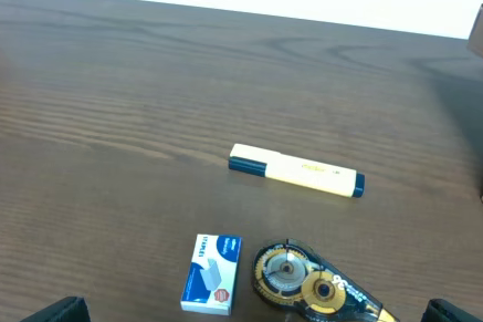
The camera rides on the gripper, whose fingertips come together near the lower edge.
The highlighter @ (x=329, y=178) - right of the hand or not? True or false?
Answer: true
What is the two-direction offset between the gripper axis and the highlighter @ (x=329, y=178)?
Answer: 2.6in to the right, then 2.0in down
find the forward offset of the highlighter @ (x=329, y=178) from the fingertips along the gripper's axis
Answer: about 8.1in
